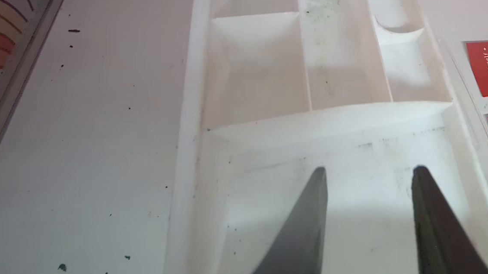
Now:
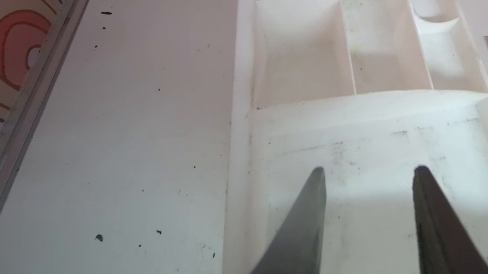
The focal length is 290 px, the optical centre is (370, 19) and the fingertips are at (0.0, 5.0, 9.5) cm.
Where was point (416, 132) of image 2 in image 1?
[381, 144]
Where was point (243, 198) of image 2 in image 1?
[187, 224]
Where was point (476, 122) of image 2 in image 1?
[442, 131]
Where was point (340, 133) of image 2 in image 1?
[303, 149]
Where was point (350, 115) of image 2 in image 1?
[311, 131]
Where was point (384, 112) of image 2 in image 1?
[347, 125]
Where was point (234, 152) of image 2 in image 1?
[177, 177]
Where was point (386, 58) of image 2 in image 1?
[351, 70]
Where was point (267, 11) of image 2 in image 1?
[225, 29]
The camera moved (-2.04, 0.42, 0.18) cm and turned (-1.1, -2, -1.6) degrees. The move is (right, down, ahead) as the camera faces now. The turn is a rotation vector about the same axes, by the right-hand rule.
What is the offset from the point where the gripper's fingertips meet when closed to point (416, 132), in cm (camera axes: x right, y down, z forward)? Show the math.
Same point in image 1: (381, 144)
Lens distortion: small
With the camera's turn undone = (381, 144) rotated by (1.1, 2, 1.6) degrees = (388, 138)
Disparity in x = 388 − 416 = -28 px
Pixels from centre = 388 − 370 = 18 px
Depth = (focal length × move right − pixels from centre × move ahead) / disparity = (290 × (-2.04) − 18 × 0.18) / (-28) = (-591.6 − 3.24) / (-28) = -594.84 / (-28) = 21.2 cm
Right of the camera ≈ 3.4 cm
Down from the camera ≈ 7.7 cm
From the fingertips = (right, down, depth) − fingertips = (3.4, 7.7, 21.2) − (0.0, 5.0, 9.5) = (3.4, 2.7, 11.7) cm
If I closed now, would that point be between the fingertips? no
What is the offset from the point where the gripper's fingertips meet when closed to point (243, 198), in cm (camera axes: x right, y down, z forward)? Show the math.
Same point in image 1: (187, 224)
Lens distortion: small
With the camera's turn undone = (187, 224) rotated by (1.1, 2, 1.6) degrees = (198, 207)
Disparity in x = 198 − 243 = -45 px
Pixels from centre = 198 − 370 = -172 px
Depth = (focal length × move right − pixels from centre × move ahead) / disparity = (290 × (-2.04) − (-172) × 0.18) / (-45) = (-591.6 − (-30.96)) / (-45) = -560.64 / (-45) = 12.5 cm
Right of the camera ≈ -5.5 cm
Down from the camera ≈ 7.2 cm
From the fingertips = (right, down, depth) − fingertips = (-5.5, 7.2, 12.5) − (0.0, 5.0, 9.5) = (-5.5, 2.2, 3.0) cm
If I closed now, would that point be between the fingertips? no
